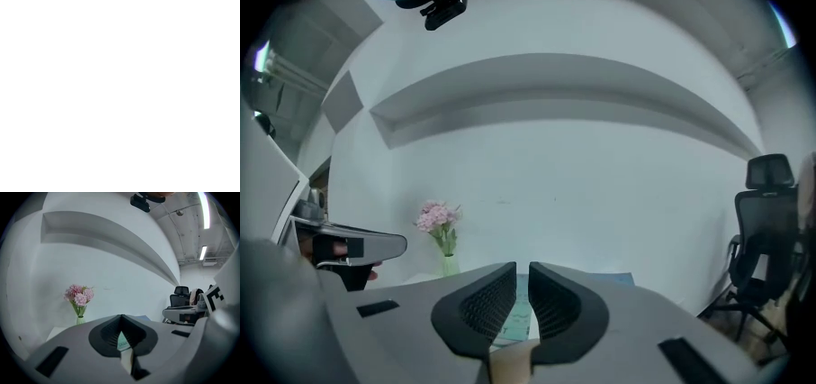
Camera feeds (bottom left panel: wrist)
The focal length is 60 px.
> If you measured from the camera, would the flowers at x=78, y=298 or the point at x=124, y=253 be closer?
the flowers at x=78, y=298
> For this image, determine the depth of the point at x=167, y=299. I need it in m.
1.166 metres
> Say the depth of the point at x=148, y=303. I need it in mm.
678 millimetres
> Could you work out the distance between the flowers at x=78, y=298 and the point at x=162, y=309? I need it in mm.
1407 millimetres
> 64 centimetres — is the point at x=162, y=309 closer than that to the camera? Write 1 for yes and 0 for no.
0
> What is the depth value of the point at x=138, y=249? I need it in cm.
50.9 centimetres
